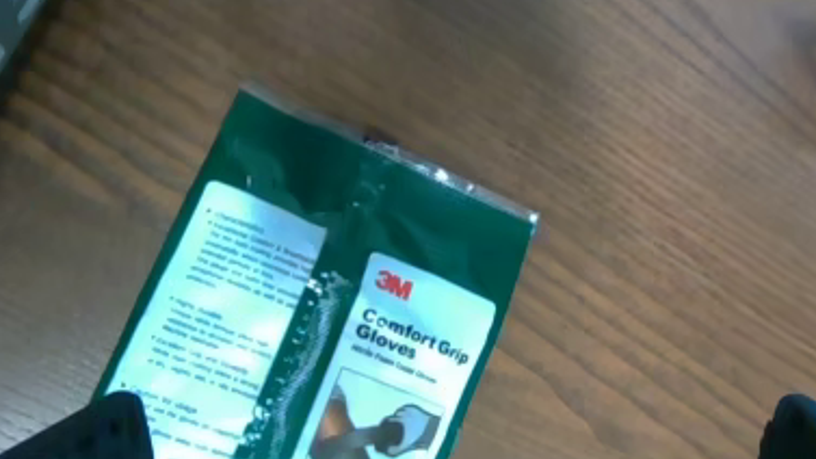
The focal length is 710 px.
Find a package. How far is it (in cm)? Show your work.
Position in the image: (308, 338)
Edge pixels: (134, 306), (455, 436)
Apparent span = √((455 - 134)² + (436 - 306)²) = 346 px
Real span ≈ 13.5 cm
Depth = focal length × real span / apparent span = 710 × 13.5 / 346 = 27.7 cm
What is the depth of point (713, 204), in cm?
35.6
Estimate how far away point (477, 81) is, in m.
0.325
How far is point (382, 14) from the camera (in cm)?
31.5
